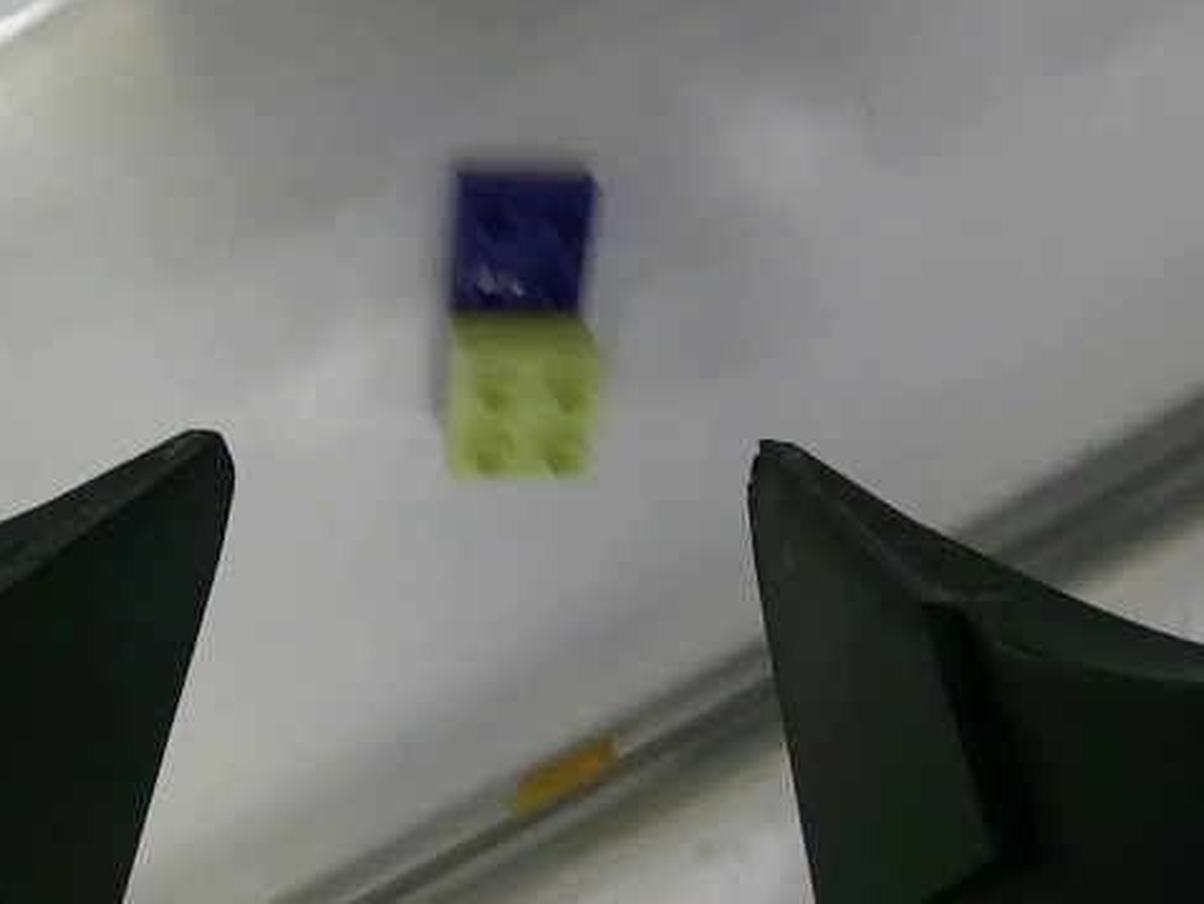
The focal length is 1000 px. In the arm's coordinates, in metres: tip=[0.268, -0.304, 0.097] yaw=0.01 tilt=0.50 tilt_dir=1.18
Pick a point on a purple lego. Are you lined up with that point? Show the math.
Purple lego: at (521, 231)
Spot straight below the gripper: (415, 268)
Offset right in the image ≈ 0.022 m
Offset up in the image ≈ 0.011 m
Image right, in the arm's axes = (cos(yaw), sin(yaw)) = (cos(0.01), sin(0.01)) = (1.000, 0.010)
Image up, in the arm's axes = (-sin(yaw), cos(yaw)) = (-0.010, 1.000)
Move = offset right × image right + offset up × image up = 0.022 × (1.000, 0.010) + 0.011 × (-0.010, 1.000) = (0.022, 0.011) m
Goal = tip + move = (0.268, -0.304) + (0.022, 0.011) = (0.290, -0.293) m
Length of the move = √(0.022² + 0.011²) = 0.025 m
Lined up (within 0.02 m)? 0.025 ≥ 0.02, so no
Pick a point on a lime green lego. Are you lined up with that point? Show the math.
Lime green lego: at (526, 374)
Spot straight below the gripper: (415, 268)
Offset right in the image ≈ 0.020 m
Offset up in the image ≈ -0.016 m
Image right, in the arm's axes = (cos(yaw), sin(yaw)) = (cos(0.01), sin(0.01)) = (1.000, 0.010)
Image up, in the arm's axes = (-sin(yaw), cos(yaw)) = (-0.010, 1.000)
Move = offset right × image right + offset up × image up = 0.020 × (1.000, 0.010) + (-0.016) × (-0.010, 1.000) = (0.020, -0.016) m
Goal = tip + move = (0.268, -0.304) + (0.020, -0.016) = (0.288, -0.320) m
Length of the move = √(0.020² + (-0.016)²) = 0.026 m
Lined up (within 0.02 m)? 0.026 ≥ 0.02, so no
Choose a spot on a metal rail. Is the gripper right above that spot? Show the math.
Metal rail: at (1192, 458)
Spot straight below the gripper: (415, 268)
Offset right in the image ≈ 0.234 m
Offset up in the image ≈ -0.077 m
Image right, in the arm's axes = (cos(yaw), sin(yaw)) = (cos(0.01), sin(0.01)) = (1.000, 0.010)
Image up, in the arm's axes = (-sin(yaw), cos(yaw)) = (-0.010, 1.000)
Move = offset right × image right + offset up × image up = 0.234 × (1.000, 0.010) + (-0.077) × (-0.010, 1.000) = (0.235, -0.075) m
Goal = tip + move = (0.268, -0.304) + (0.235, -0.075) = (0.503, -0.379) m
Length of the move = √(0.235² + (-0.075)²) = 0.247 m
Lined up (within 0.02 m)? 0.247 ≥ 0.02, so no
